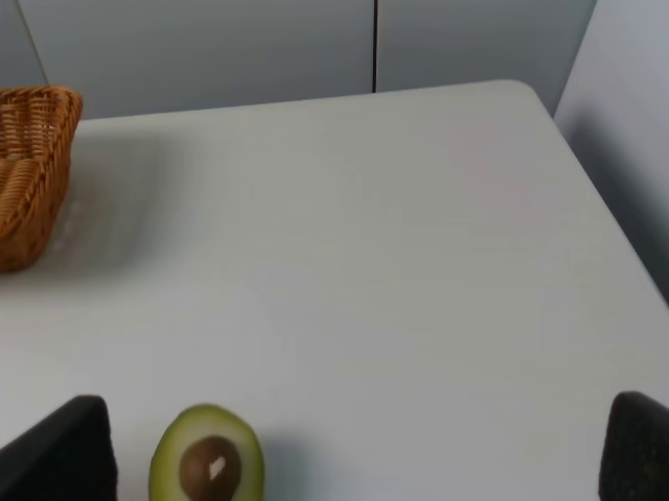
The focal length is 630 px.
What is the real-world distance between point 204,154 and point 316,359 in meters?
0.272

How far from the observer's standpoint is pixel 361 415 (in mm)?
423

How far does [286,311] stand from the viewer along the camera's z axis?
487 mm

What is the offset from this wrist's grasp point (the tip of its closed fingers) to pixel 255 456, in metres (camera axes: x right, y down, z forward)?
(-0.050, 0.088, 0.252)

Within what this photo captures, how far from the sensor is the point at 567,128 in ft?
2.630

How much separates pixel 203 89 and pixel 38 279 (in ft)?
1.142

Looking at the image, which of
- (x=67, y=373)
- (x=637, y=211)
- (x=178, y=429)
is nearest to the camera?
(x=178, y=429)

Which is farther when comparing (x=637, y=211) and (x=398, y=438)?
(x=637, y=211)

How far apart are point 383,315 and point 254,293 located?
0.104 meters

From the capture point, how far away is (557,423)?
1.364 ft

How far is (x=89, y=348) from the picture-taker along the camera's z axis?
46.9 cm

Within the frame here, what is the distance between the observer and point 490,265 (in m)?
0.514

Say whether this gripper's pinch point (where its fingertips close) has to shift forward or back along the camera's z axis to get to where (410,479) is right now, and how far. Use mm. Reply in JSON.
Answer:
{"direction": "forward", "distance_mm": 273}

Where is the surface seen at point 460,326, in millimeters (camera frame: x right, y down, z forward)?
(96, 53, 473)

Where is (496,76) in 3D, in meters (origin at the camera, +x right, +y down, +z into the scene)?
(0.204, -0.223, 0.792)

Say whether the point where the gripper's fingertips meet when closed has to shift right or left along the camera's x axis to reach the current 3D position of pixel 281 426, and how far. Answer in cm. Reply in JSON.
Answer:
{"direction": "left", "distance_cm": 3.8}

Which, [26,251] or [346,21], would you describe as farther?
[346,21]

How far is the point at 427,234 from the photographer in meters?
0.541

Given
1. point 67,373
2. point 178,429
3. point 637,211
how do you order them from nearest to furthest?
point 178,429
point 67,373
point 637,211

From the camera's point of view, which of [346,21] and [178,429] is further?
[346,21]

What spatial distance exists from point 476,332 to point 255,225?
21.2 centimetres

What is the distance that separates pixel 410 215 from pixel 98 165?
308 mm

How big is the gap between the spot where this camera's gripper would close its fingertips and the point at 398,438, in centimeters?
30.7

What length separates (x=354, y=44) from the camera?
0.745 m

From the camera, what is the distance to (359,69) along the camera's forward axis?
2.526 feet

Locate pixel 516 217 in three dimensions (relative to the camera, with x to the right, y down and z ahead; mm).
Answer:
(161, -33, 552)

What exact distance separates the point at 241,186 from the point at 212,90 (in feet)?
0.773
